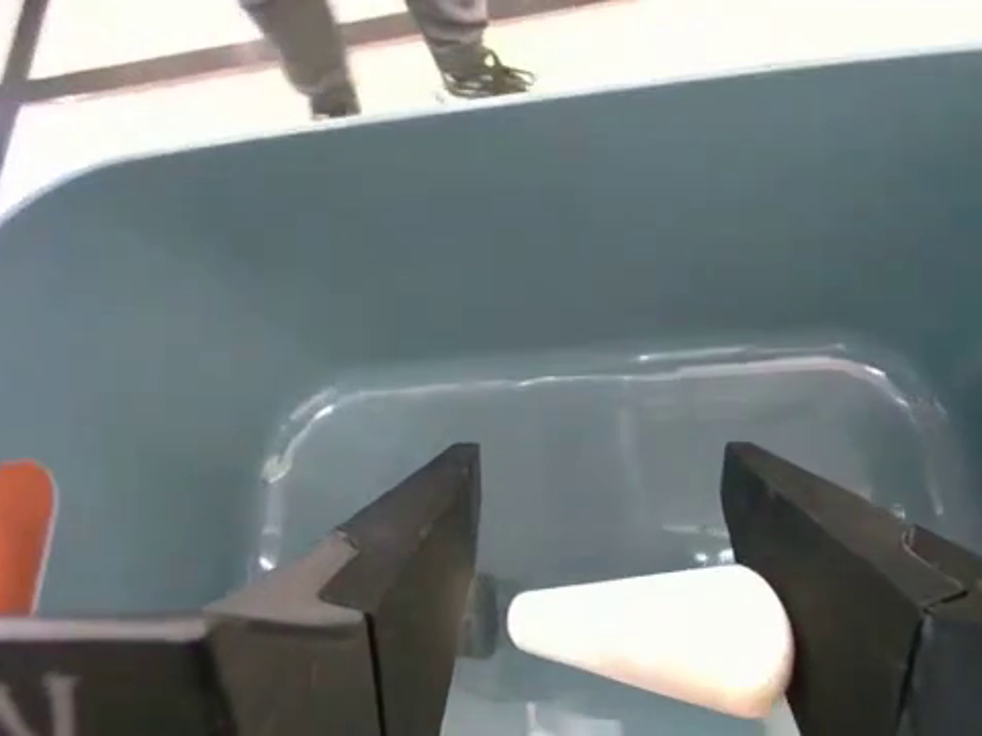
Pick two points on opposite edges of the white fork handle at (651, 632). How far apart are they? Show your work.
Real span: about 1.5 cm
Edges: (636, 686), (669, 572)
Span in pixels = sqrt((669 - 636)^2 + (686 - 572)^2) = 119 px
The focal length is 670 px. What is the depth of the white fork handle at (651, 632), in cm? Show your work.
Depth = focal length * real span / span in pixels = 670 * 1.5 / 119 = 8.4 cm
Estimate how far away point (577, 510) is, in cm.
22.7
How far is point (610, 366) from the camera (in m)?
0.24
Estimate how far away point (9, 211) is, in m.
0.15
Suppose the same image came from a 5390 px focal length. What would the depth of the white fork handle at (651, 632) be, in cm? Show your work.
Depth = focal length * real span / span in pixels = 5390 * 1.5 / 119 = 67.9 cm
